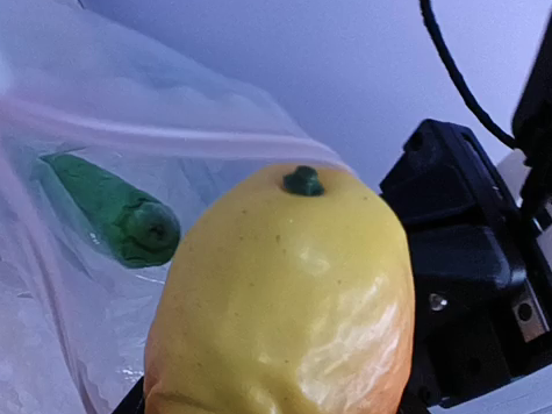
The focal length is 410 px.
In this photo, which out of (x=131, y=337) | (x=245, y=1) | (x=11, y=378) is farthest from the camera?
(x=245, y=1)

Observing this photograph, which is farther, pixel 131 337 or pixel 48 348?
pixel 131 337

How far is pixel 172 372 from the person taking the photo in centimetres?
6.6

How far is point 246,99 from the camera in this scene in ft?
1.585

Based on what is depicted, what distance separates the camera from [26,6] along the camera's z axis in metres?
0.351

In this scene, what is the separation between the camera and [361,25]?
427mm

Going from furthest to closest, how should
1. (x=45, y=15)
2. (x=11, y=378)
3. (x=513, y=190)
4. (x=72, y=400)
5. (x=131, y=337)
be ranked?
(x=45, y=15)
(x=131, y=337)
(x=72, y=400)
(x=11, y=378)
(x=513, y=190)

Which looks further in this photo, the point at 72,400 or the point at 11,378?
the point at 72,400

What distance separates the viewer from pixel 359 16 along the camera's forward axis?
1.394 ft

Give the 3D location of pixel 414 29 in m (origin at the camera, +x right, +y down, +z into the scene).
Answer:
(0.156, -0.196, 0.413)

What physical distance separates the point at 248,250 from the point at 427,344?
0.323 ft

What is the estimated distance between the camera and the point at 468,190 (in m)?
0.122

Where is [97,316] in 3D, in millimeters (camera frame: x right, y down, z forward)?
(-129, 81, 271)

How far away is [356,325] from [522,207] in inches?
3.48

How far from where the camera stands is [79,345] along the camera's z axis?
0.254 m

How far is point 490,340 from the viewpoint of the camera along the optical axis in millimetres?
116

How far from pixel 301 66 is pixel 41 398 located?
16.70 inches

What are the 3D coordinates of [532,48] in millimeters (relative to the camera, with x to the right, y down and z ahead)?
(292, -174, 377)

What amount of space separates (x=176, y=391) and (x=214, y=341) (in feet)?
0.045

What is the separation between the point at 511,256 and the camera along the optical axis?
0.354 feet

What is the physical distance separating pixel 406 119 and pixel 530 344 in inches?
14.91

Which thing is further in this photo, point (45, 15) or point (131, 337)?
point (45, 15)
